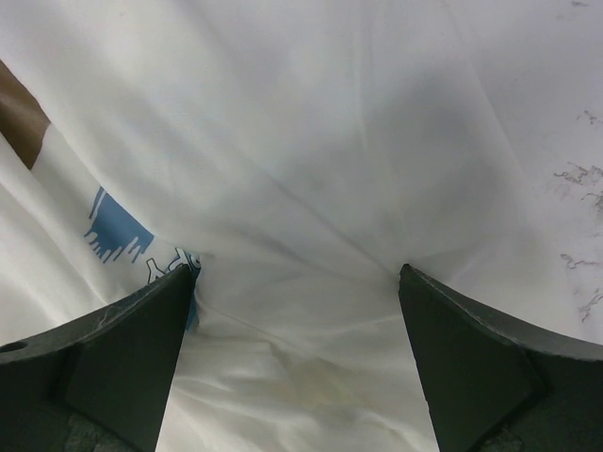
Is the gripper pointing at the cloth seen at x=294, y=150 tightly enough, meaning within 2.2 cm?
no

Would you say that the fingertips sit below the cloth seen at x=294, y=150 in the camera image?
yes

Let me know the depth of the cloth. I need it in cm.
13.3 cm

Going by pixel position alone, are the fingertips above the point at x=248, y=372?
yes

